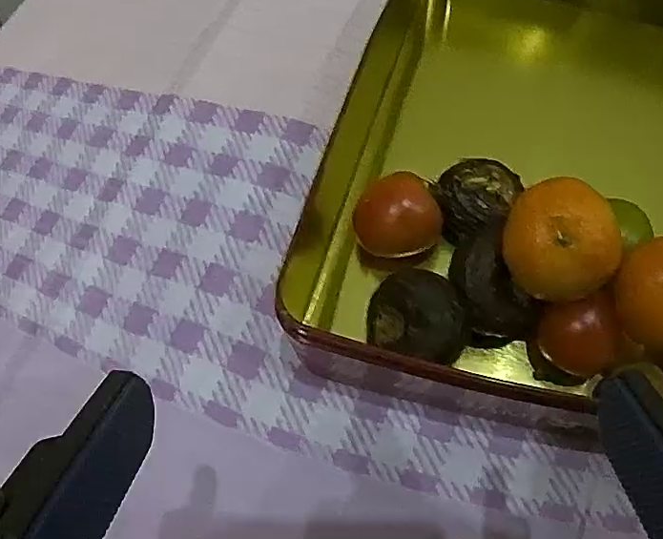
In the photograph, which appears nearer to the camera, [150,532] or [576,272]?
[576,272]

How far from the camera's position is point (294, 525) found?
198 mm

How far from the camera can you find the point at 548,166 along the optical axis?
0.25m

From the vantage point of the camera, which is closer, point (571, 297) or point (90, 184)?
point (571, 297)

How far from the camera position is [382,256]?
226 millimetres

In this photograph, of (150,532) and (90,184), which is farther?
(90,184)

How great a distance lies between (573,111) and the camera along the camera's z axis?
0.26 meters

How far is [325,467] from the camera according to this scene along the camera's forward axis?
0.21 m

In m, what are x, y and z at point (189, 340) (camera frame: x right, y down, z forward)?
(-0.057, 0.029, 0.231)

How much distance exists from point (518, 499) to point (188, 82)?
0.25 meters

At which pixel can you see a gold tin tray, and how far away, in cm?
[571,100], 26.2 cm

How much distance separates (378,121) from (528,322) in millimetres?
115

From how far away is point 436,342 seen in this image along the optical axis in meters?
0.19

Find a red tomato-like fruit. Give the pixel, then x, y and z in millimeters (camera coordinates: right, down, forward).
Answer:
[397, 217], at (25, -20, 219)

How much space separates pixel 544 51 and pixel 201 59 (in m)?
0.18

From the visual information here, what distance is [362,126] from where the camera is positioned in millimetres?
239

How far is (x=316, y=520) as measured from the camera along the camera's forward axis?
0.20m

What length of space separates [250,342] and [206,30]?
7.36 inches

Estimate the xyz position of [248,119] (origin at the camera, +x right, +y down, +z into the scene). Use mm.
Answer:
(-41, -71, 276)
